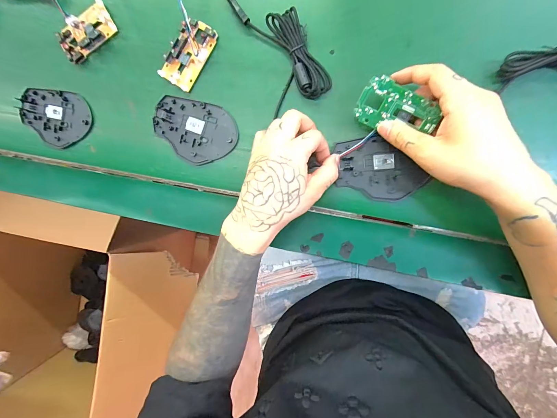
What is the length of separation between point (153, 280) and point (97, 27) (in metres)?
0.42

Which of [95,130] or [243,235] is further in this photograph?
[95,130]

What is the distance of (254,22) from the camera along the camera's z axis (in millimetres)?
316

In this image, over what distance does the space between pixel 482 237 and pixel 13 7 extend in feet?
2.25

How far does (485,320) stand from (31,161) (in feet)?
4.44

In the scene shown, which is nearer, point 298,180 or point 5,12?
point 298,180

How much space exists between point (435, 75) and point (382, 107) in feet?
0.17

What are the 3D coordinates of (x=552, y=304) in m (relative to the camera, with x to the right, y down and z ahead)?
(0.241, 0.084, 0.240)

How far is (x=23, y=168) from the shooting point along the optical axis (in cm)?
38.4

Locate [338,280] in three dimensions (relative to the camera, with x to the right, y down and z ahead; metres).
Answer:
(0.103, 0.124, 0.469)

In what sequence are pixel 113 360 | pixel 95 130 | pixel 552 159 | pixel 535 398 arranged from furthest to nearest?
pixel 535 398, pixel 113 360, pixel 95 130, pixel 552 159

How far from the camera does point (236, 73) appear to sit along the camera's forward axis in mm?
330

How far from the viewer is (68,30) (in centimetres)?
35.6

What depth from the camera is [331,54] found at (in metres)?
0.31

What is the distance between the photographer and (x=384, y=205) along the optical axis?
1.021ft

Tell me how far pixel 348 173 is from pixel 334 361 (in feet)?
0.69

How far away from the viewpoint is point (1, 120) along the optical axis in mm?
391

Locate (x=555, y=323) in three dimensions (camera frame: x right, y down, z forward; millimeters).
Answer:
(250, 103, 246)

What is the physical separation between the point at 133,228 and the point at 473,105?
2.060 feet

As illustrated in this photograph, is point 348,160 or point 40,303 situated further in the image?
point 40,303

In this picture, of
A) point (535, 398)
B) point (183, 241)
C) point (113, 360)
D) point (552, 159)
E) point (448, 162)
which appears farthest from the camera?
point (535, 398)

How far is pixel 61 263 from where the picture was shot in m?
0.85

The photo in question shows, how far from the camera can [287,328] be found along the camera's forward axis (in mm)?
425
